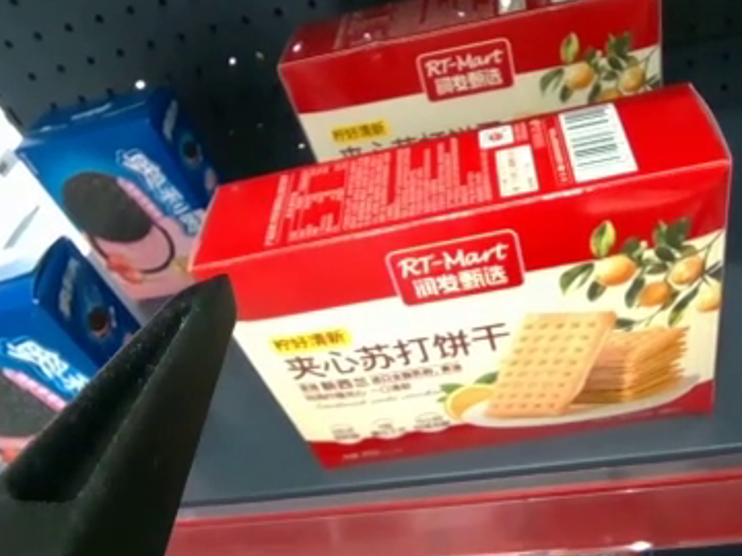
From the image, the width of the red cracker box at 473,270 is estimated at 7.9 inches.
